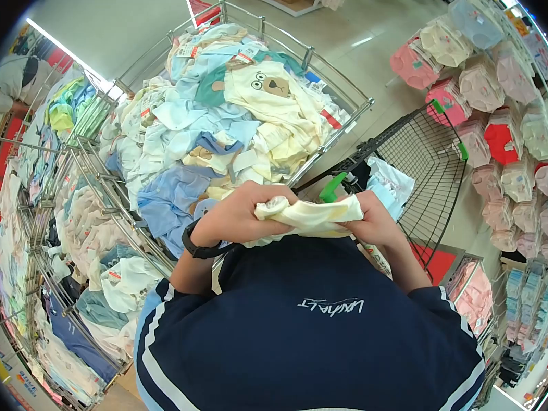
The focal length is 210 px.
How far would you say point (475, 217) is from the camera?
170.4cm

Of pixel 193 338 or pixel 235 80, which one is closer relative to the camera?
pixel 193 338

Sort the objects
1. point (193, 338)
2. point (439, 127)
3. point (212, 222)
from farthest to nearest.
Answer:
point (439, 127) > point (212, 222) > point (193, 338)

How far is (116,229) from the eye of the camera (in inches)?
21.06

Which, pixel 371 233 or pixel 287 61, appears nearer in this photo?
pixel 371 233

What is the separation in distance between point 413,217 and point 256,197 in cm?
96.0

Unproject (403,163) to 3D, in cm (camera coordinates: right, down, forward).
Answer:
(74.9, -26.0, 104.5)

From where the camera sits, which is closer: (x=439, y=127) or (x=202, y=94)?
(x=202, y=94)

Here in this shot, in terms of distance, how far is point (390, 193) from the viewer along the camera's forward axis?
3.251ft

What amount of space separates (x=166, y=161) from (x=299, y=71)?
1.800ft

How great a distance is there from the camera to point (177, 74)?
0.574m

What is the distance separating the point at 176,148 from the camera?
21.68 inches

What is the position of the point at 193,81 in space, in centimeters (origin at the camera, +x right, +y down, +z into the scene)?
(-25.3, -39.4, 54.6)

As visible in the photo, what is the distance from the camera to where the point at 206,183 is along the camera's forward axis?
0.601 m

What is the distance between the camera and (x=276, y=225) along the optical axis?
0.864ft

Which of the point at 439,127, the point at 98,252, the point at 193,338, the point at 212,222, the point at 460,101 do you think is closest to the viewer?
the point at 193,338

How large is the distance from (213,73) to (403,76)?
1523 millimetres

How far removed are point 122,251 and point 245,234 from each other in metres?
0.512

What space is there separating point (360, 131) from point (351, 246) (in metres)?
1.456

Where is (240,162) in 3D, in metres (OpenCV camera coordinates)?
(-0.097, -0.127, 0.604)

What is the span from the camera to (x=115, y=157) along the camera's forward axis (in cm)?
57.2

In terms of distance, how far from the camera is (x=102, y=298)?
52.7 cm

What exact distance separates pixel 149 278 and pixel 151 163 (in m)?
0.355
